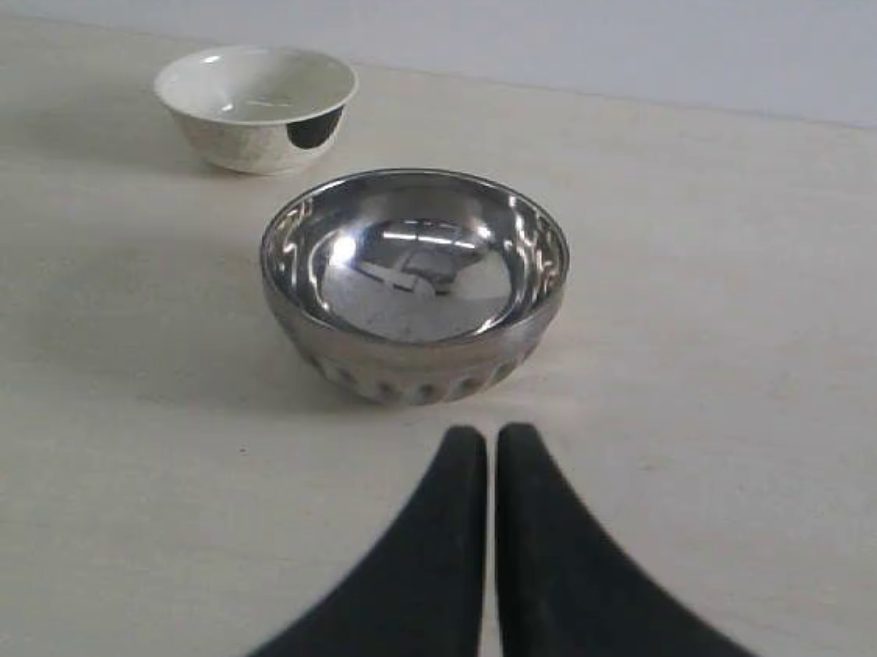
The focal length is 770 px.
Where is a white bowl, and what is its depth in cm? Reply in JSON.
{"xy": [258, 110], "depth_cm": 55.2}
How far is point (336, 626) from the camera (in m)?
0.066
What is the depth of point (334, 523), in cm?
29.8
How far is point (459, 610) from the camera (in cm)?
6.9
